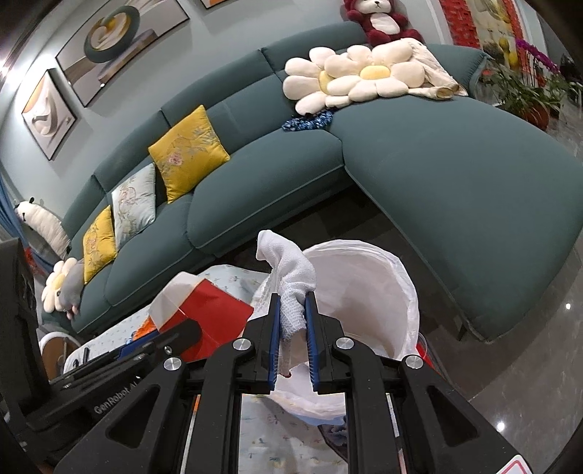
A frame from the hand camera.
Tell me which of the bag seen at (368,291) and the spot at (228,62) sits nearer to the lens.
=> bag seen at (368,291)
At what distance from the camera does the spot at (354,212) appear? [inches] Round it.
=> 41
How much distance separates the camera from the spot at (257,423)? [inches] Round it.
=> 10
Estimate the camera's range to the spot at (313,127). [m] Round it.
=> 0.88
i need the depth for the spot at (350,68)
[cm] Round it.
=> 90
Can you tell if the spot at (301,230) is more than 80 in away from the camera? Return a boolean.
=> False
